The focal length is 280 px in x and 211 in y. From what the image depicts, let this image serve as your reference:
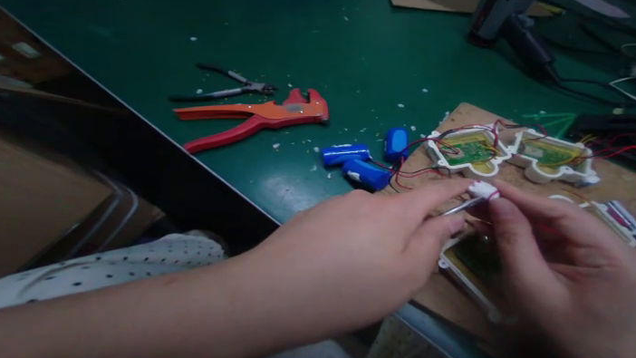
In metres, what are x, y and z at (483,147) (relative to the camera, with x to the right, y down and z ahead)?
(0.192, -0.047, 0.296)

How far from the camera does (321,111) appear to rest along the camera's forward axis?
13.55 inches

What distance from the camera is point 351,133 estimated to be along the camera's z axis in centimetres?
34.9

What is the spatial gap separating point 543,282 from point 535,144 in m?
0.240

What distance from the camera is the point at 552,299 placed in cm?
14.2

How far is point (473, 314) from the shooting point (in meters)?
0.220

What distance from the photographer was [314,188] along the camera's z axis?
12.27 inches

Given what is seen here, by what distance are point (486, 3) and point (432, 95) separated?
0.838ft

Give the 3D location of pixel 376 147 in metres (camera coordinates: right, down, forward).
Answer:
(0.072, -0.052, 0.335)

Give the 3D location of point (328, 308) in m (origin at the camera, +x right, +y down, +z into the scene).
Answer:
(0.005, 0.066, 0.120)

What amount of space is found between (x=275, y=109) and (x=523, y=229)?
0.299 m

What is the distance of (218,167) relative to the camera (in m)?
0.330

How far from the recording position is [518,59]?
41.3 cm

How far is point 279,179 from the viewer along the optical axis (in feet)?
1.047

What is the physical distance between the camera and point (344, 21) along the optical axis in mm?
507

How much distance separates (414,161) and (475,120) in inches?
5.15

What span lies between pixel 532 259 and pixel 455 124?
9.54 inches
